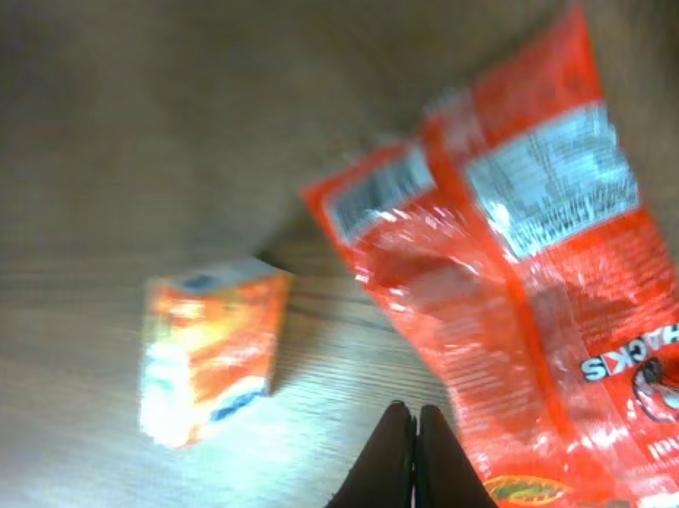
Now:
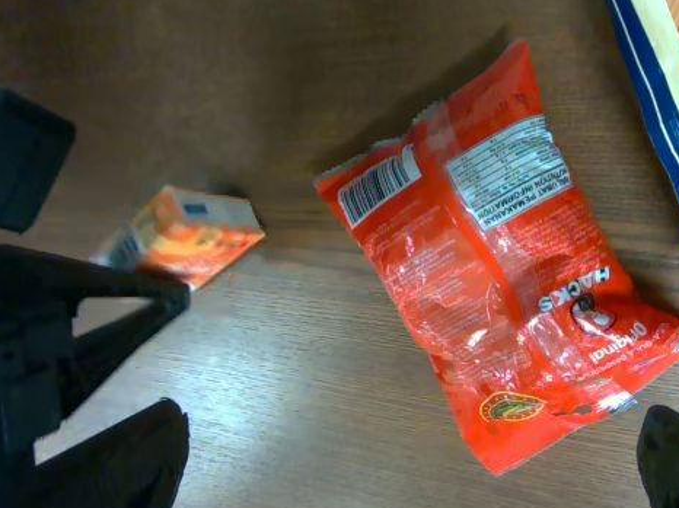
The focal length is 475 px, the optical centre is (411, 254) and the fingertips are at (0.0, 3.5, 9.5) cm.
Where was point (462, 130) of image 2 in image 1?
[490, 121]
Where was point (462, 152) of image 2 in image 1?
[489, 150]
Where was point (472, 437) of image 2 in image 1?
out of view
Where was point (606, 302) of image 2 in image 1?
[678, 372]
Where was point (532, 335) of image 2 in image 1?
[568, 408]
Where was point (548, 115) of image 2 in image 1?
[609, 109]
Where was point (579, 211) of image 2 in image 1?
[648, 241]
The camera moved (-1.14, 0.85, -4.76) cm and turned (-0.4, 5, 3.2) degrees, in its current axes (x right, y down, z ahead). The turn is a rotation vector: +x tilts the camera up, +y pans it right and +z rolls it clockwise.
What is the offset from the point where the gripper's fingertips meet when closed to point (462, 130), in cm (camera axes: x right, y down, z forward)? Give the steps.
Match in image 1: (490, 121)
Lens distortion: small
With the camera's turn undone = (490, 121) rotated by (0.4, -5, -3.2) degrees = (440, 116)
Disparity in x = 440 - 462 = -22 px
Pixels from centre = 440 - 411 = 29 px
Depth = (focal length * move right - pixels from centre * move ahead) / disparity = (475 * (-1.14) - 29 * (-4.76)) / (-22) = (-541.5 - (-138.04)) / (-22) = -403.46 / (-22) = 18.3 cm
Right of the camera = (x - centre x) * depth / focal length = (462 - 411) * 18.3 / 475 = 2.0 cm
Down from the camera = (y - centre y) * depth / focal length = (130 - 254) * 18.3 / 475 = -4.8 cm
From the fingertips = (right, down, depth) - fingertips = (2.0, -4.8, 18.3) - (0.0, 3.5, 9.5) = (2.0, -8.3, 8.8) cm
Between the fingers? no
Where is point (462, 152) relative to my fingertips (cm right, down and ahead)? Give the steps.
Match in image 1: (489, 150)
Lens distortion: small
With the camera's turn undone = (489, 150) rotated by (0.4, -5, -3.2) degrees = (441, 145)
Disparity in x = 441 - 462 = -21 px
Pixels from centre = 441 - 411 = 30 px
Depth = (focal length * move right - pixels from centre * move ahead) / disparity = (475 * (-1.14) - 30 * (-4.76)) / (-21) = (-541.5 - (-142.8)) / (-21) = -398.7 / (-21) = 19.0 cm
Right of the camera = (x - centre x) * depth / focal length = (462 - 411) * 19.0 / 475 = 2.0 cm
Down from the camera = (y - centre y) * depth / focal length = (152 - 254) * 19.0 / 475 = -4.1 cm
From the fingertips = (right, down, depth) - fingertips = (2.0, -4.1, 19.0) - (0.0, 3.5, 9.5) = (2.0, -7.6, 9.5) cm
Between the fingers? no
